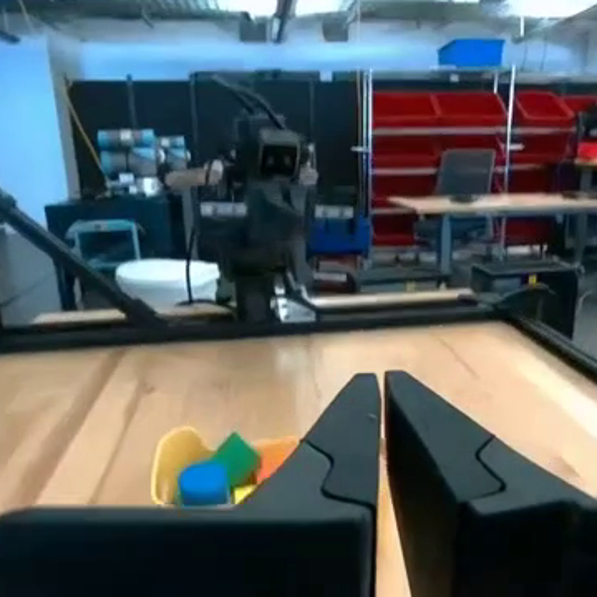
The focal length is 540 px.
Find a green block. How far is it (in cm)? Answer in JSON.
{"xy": [236, 455], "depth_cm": 37.2}
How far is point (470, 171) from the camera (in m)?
3.641
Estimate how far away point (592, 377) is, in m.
0.591
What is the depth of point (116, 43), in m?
4.474
